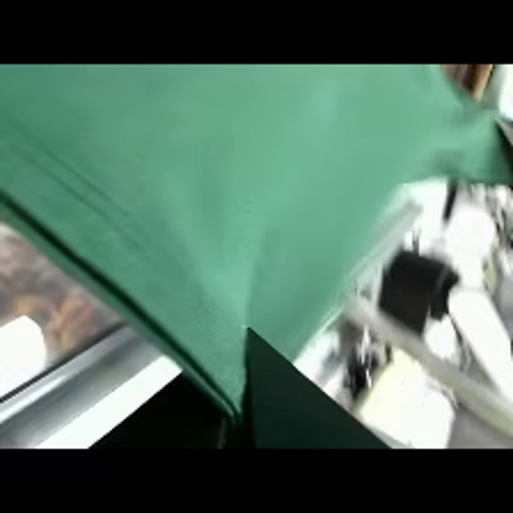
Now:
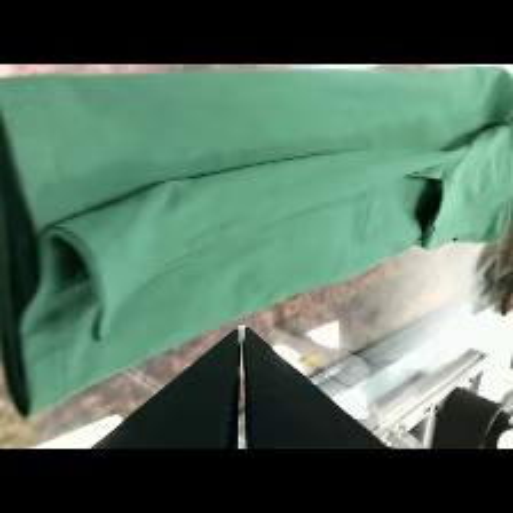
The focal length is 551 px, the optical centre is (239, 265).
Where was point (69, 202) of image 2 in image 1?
out of view
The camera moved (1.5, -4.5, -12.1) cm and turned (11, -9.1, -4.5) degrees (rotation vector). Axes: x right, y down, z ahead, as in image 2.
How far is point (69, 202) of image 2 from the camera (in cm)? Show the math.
In image 1: out of view, so can't triangulate
Depth by eye ≈ 29.1 cm
